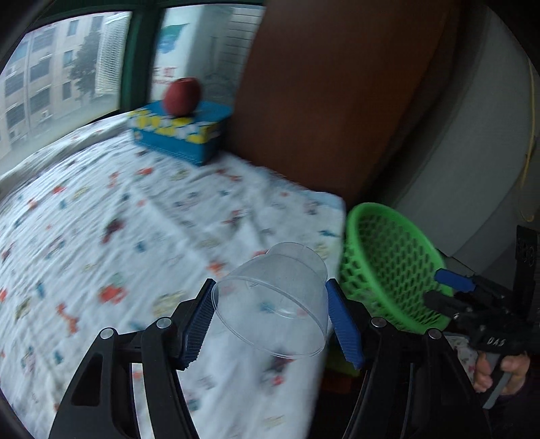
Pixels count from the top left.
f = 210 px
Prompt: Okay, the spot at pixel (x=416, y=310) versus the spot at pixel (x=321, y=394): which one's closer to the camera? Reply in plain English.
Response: The spot at pixel (x=416, y=310) is closer to the camera.

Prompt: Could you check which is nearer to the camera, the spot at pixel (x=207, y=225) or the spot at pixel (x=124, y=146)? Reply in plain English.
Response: That would be the spot at pixel (x=207, y=225).

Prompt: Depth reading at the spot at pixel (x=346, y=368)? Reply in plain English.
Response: Around 363 mm.

